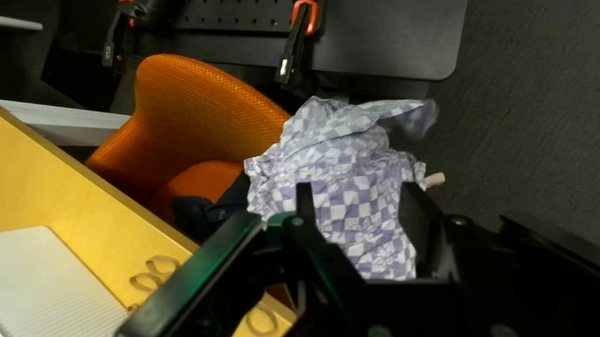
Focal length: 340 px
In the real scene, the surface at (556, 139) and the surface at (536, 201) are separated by 19 cm, point to point.
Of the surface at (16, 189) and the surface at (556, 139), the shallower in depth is the surface at (16, 189).
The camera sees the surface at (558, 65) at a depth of 102 cm.
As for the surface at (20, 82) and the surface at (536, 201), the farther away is the surface at (20, 82).
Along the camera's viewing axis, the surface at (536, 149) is 105 cm out.
